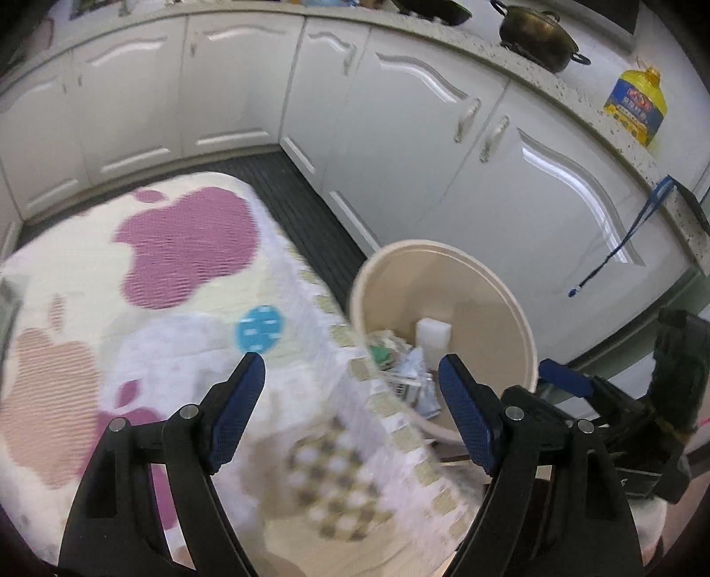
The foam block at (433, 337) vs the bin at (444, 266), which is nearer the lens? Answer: The bin
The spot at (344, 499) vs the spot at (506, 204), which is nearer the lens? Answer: The spot at (344, 499)
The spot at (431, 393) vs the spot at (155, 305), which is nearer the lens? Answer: The spot at (155, 305)
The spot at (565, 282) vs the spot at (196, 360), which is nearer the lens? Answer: The spot at (196, 360)
